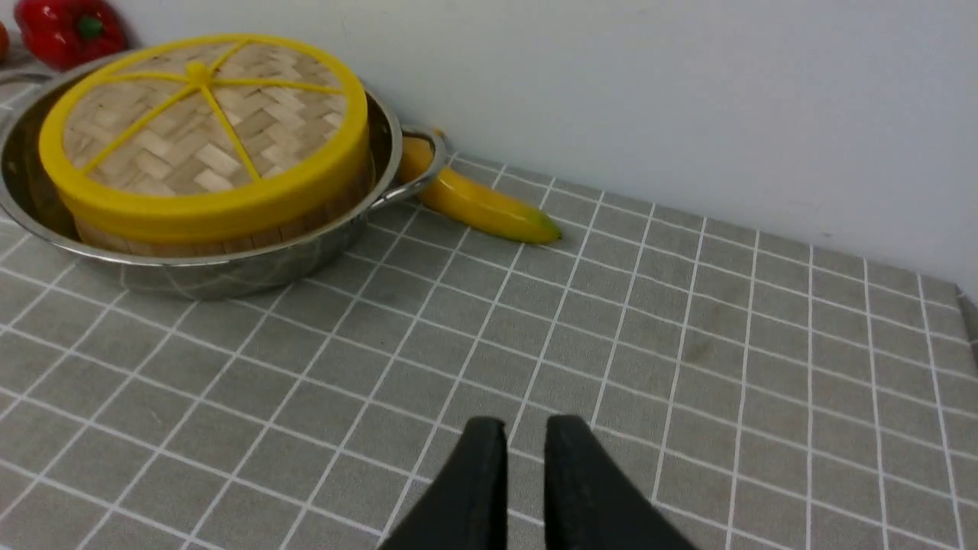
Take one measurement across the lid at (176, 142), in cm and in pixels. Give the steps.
Physical size ≈ 21.9 cm
Opposite edges: (42, 161), (366, 116)
Apparent size = √((366 - 42)² + (161 - 116)²) = 327 px
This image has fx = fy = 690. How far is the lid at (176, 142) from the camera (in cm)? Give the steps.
Distance = focal length × physical size / apparent size = 690 × 21.9 / 327 = 46.2 cm
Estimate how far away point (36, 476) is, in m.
0.401
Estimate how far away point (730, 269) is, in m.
0.582
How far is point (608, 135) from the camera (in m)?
0.602
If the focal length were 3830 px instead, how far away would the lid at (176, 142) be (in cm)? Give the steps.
Distance = focal length × physical size / apparent size = 3830 × 21.9 / 327 = 256.5 cm
